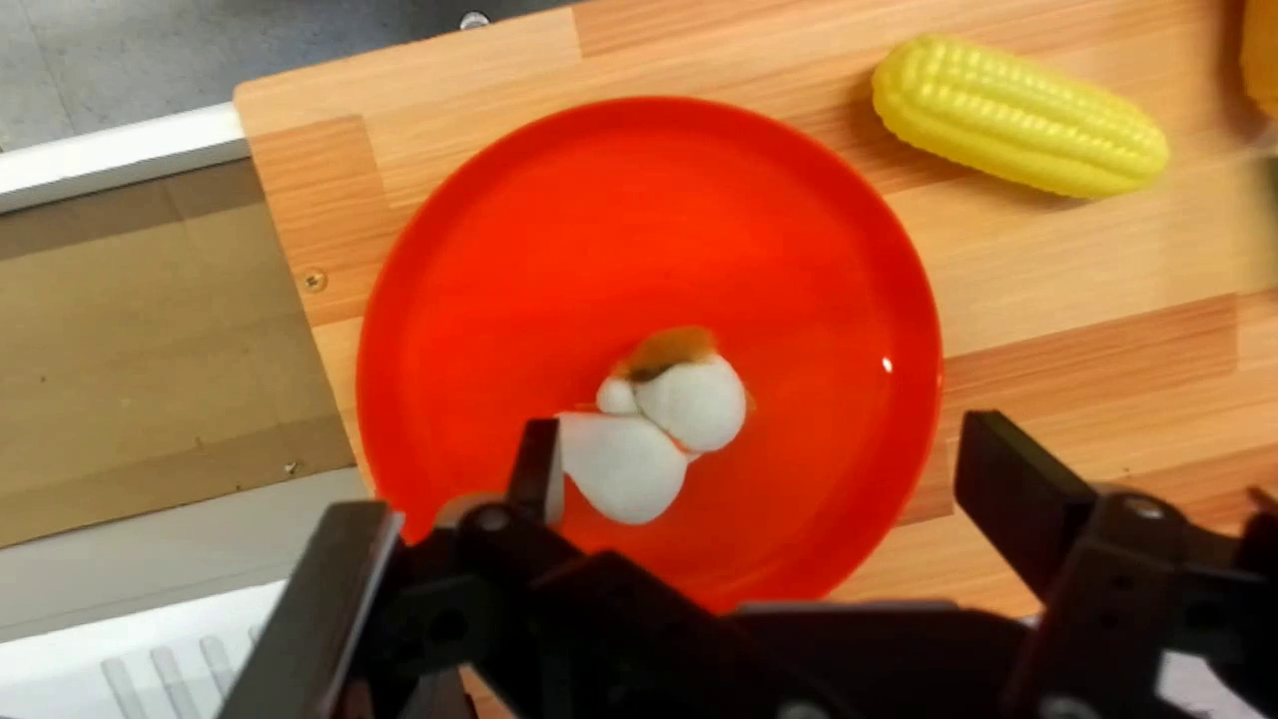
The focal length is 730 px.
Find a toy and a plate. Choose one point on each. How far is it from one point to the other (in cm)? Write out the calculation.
Toy: at (630, 464), depth: about 23.8 cm
Plate: at (649, 231), depth: about 25.2 cm
Difference in the image plane: about 7.9 cm
Depth difference = 25.2 - 23.8 = 1.4 cm
Total distance = sqrt(difference in the image plane^2 + depth difference^2) = sqrt(7.9^2 + 1.4^2) = 8.0 cm
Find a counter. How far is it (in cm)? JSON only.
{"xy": [1088, 270], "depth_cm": 26.4}
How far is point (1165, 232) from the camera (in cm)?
26.2
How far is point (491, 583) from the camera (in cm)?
10.5
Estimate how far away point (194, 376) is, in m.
0.346
